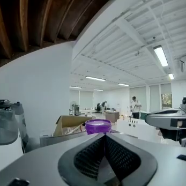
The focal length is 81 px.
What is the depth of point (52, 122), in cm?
136.5
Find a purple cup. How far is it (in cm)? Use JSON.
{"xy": [98, 126], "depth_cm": 43.0}
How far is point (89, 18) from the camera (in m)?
1.149
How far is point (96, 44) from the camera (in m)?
2.033
